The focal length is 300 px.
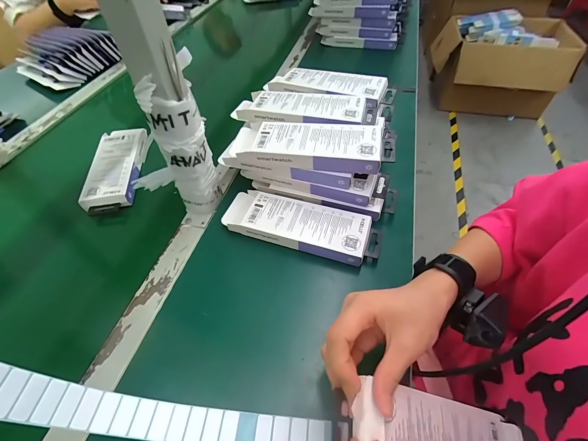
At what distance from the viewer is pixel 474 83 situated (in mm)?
1560

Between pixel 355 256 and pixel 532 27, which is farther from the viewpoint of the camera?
pixel 532 27

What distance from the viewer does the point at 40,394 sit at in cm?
23.3

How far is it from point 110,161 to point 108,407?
0.401 meters

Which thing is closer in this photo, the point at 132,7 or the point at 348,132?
the point at 132,7

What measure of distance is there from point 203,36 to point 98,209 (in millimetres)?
1786

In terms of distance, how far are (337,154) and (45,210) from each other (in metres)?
0.695

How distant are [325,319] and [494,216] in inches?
9.39

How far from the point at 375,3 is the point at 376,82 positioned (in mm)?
399

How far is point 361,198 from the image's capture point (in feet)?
1.362

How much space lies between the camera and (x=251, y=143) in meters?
0.424

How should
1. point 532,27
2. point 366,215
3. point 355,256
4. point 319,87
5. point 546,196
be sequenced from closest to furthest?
point 546,196 → point 355,256 → point 366,215 → point 319,87 → point 532,27

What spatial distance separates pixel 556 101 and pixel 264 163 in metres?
1.944

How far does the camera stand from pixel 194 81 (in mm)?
2195

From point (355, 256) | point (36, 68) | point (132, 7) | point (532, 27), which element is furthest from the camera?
point (532, 27)

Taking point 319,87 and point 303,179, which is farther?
point 319,87

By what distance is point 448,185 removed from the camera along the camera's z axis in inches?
58.31

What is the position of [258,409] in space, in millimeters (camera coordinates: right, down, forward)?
(-36, 191, 299)

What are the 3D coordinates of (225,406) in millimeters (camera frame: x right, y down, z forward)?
(-70, 191, 303)

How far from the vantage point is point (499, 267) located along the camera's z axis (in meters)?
0.332

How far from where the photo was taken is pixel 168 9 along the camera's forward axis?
0.990 metres

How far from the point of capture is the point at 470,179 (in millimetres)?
1499

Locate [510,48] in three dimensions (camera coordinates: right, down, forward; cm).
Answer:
(104.0, -82.5, 142.1)
